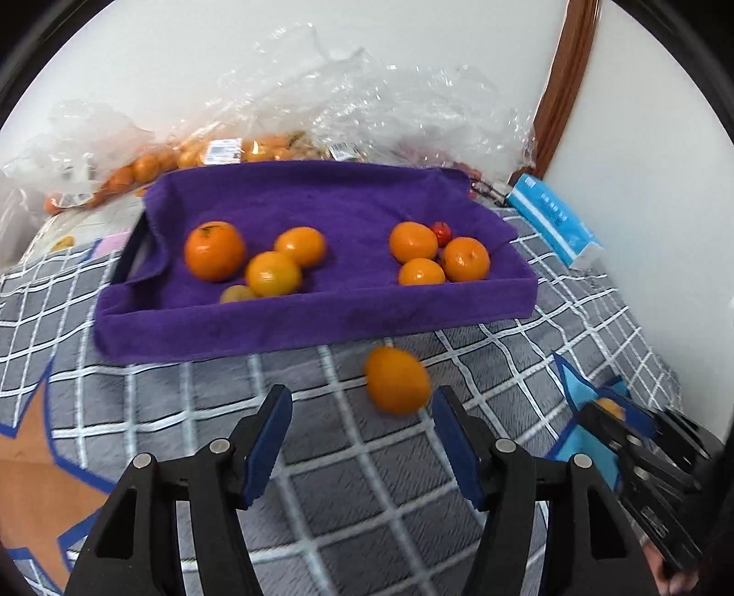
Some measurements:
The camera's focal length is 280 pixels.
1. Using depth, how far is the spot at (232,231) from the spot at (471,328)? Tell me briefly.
About 0.189 meters.
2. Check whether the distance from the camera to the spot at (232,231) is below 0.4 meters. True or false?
true
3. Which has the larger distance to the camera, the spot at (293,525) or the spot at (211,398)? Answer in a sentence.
The spot at (211,398) is the farther one.
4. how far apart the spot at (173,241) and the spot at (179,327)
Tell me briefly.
Estimated: 0.113 meters.
